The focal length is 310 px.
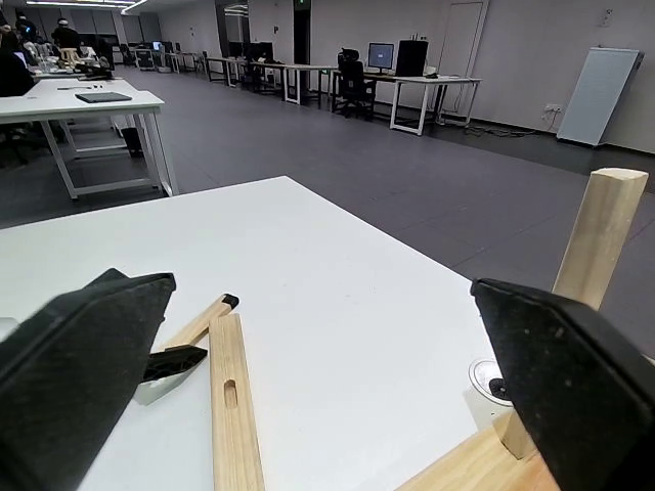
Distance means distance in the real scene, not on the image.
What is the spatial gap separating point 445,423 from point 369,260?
27.9 cm

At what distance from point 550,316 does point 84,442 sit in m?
0.108

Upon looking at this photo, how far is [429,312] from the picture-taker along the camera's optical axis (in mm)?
410

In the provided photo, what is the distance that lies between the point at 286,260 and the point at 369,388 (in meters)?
0.261

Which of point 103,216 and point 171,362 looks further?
point 103,216

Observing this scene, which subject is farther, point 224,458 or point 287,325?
point 287,325

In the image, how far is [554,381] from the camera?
0.233 feet

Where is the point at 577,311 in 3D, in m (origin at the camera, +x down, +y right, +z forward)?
(0.011, 0.056, 0.069)

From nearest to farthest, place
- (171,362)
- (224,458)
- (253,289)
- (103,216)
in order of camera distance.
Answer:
(224,458), (171,362), (253,289), (103,216)

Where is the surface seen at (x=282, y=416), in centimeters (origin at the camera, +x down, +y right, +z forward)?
(14.0, -3.9, 28.5)

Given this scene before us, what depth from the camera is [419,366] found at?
1.103ft

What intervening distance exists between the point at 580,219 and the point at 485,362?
20.5 cm

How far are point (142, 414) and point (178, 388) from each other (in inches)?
1.38

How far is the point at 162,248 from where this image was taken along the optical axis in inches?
20.96

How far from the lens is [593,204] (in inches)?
7.27

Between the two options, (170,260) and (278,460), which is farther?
(170,260)

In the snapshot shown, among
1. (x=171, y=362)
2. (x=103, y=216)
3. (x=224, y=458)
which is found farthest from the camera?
(x=103, y=216)

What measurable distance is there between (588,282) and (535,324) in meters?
0.163

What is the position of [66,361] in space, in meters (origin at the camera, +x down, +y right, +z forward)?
(0.019, -0.050, 0.060)

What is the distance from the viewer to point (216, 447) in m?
0.232

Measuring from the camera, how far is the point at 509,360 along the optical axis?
0.083 m

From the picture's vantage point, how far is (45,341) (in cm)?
5.6

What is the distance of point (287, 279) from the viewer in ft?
1.532
